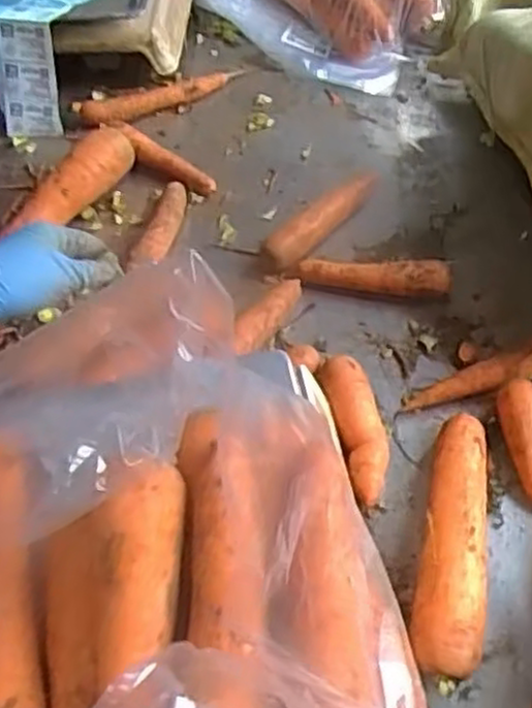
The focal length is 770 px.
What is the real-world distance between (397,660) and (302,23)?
0.757m

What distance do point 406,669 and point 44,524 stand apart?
21.4cm

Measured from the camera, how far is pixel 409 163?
0.812 meters

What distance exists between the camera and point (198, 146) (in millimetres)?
837

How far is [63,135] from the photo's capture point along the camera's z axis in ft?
2.852

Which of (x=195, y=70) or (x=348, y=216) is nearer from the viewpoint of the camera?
(x=348, y=216)

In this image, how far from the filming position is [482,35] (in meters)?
0.741

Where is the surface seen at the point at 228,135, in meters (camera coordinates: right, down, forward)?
(-0.041, -0.244, 0.844)

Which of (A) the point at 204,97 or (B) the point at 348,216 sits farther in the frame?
(A) the point at 204,97

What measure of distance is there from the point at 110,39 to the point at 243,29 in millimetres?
180

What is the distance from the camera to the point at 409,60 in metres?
0.876

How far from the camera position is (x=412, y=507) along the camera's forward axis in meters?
0.616

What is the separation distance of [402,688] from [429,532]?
16.3cm

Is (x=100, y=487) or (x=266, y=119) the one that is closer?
(x=100, y=487)

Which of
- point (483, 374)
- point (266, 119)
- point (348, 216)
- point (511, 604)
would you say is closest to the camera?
point (511, 604)

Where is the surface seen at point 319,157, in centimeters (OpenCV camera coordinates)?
(5.9, -21.6, 82.7)

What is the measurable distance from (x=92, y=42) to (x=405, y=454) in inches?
21.86

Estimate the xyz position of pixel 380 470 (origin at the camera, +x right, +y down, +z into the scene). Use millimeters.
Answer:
(91, 90, 607)

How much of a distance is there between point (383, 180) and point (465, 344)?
0.730 feet

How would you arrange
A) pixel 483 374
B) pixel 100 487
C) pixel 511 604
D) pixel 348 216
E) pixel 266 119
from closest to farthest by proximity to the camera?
pixel 100 487
pixel 511 604
pixel 483 374
pixel 348 216
pixel 266 119

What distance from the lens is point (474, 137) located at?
0.827 metres

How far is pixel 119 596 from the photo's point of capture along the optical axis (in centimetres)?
42.4

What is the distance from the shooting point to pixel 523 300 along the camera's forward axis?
701 millimetres
